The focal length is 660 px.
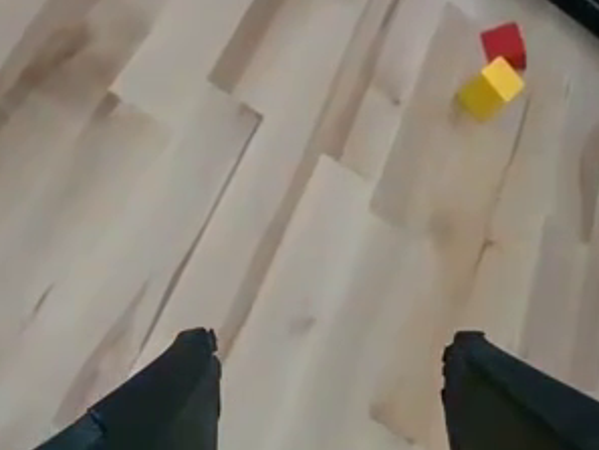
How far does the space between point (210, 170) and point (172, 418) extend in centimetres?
32.2

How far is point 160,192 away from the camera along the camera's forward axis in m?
0.368

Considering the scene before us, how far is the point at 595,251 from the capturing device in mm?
506

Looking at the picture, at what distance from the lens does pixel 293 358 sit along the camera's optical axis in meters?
0.366

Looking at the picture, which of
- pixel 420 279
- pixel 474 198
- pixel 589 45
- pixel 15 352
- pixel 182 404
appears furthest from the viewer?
pixel 589 45

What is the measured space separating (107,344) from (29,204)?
0.083m

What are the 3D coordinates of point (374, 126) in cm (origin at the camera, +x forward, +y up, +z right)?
(45.4, 6.8, 5.1)

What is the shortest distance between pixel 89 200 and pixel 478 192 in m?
0.273

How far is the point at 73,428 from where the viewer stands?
70 mm

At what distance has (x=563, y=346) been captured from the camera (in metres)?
0.456

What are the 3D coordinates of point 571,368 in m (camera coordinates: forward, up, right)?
(0.452, -0.099, 0.187)

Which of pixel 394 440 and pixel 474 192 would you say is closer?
pixel 394 440

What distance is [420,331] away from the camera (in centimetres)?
40.9

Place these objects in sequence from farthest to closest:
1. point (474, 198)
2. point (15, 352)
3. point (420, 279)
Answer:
1. point (474, 198)
2. point (420, 279)
3. point (15, 352)

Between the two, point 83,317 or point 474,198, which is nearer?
point 83,317

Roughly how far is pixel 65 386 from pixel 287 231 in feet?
0.507

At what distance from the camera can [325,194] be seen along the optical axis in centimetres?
41.7

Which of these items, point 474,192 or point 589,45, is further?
point 589,45

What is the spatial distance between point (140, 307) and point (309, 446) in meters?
0.118

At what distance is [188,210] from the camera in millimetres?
371

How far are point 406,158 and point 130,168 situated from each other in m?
0.192

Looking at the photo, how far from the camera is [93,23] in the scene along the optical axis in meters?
0.389

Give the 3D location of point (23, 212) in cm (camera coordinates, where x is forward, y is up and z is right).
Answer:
(33.1, 0.6, -14.3)
